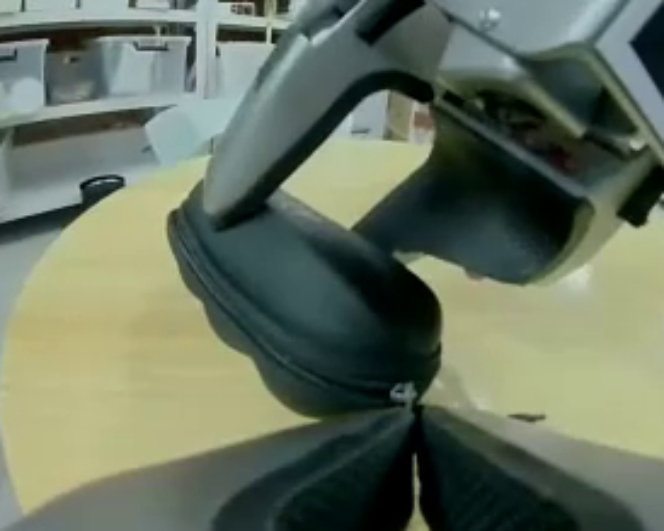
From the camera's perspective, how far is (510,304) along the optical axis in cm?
19.0

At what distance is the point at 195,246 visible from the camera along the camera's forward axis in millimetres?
154

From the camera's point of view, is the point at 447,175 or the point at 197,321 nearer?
the point at 447,175

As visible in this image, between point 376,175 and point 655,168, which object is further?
point 376,175

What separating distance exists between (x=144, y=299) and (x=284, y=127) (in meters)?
0.123

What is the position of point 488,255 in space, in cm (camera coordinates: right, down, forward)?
(5.8, -0.3, 12.8)

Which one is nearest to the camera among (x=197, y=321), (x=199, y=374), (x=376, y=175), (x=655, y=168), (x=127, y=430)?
(x=655, y=168)

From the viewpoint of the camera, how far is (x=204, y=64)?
1.708 metres

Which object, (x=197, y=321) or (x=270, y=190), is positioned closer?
(x=270, y=190)

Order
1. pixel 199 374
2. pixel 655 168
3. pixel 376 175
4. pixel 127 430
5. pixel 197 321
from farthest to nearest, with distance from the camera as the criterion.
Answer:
1. pixel 376 175
2. pixel 197 321
3. pixel 199 374
4. pixel 127 430
5. pixel 655 168

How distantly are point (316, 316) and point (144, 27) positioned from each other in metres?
2.266

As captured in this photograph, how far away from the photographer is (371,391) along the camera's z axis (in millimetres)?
125

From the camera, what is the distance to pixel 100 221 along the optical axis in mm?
262

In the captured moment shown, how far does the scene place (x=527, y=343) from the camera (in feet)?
0.535

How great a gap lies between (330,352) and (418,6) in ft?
0.411

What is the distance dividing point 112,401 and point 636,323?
0.265m

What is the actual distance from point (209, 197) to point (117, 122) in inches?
99.09

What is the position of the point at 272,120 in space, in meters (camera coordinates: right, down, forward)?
(-0.023, -0.052, 0.128)

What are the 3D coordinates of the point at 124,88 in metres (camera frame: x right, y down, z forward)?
(-1.002, -0.796, 1.544)

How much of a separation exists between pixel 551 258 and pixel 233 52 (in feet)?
6.673

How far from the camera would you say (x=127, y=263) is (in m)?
0.218

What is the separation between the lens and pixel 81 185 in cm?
157.2

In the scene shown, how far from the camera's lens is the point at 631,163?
3.55 inches
